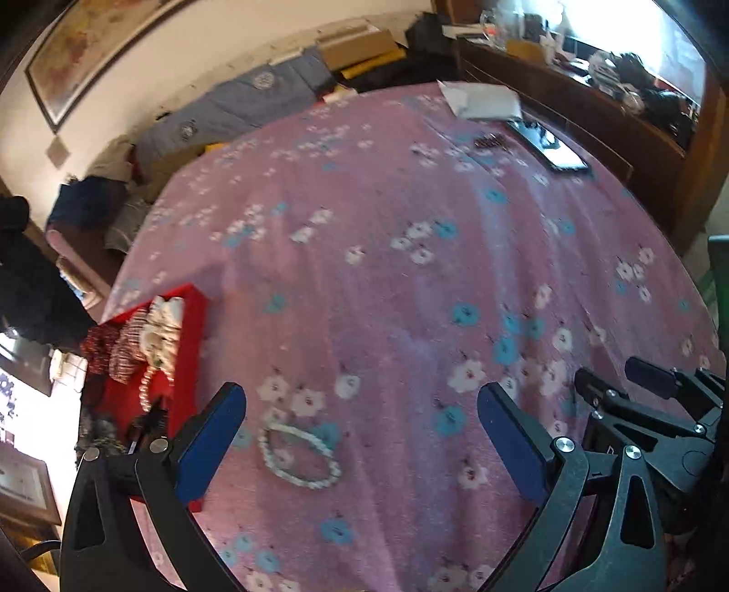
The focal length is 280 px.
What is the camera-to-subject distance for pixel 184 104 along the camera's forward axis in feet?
4.112

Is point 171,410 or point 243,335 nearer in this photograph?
point 171,410

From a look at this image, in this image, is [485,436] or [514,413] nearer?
[514,413]

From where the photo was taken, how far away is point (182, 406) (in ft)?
0.674

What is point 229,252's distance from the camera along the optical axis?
0.330m

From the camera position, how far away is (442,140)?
1.199 ft

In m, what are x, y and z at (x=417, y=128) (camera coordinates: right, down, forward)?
(0.092, -0.297, 0.400)

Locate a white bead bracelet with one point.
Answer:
(299, 458)

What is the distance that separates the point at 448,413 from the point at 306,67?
1680 millimetres

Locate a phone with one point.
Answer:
(551, 148)

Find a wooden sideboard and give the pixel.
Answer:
(579,119)

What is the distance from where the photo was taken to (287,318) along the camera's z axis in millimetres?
256

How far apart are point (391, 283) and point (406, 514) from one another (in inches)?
7.51

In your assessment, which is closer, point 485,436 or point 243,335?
point 485,436

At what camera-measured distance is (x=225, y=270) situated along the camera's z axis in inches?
12.34

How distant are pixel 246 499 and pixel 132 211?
1915mm

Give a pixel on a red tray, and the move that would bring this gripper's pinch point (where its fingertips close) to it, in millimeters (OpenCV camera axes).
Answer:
(192, 328), offset (-178, -9, 123)

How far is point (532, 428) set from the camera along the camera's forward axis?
0.070 meters

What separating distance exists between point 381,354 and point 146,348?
254mm

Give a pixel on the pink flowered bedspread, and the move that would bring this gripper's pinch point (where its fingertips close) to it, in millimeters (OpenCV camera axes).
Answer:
(387, 283), offset (23, -54, 121)

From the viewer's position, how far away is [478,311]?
21.7 centimetres

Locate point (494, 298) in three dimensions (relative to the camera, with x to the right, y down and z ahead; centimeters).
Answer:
(11.1, -0.5, 21.9)
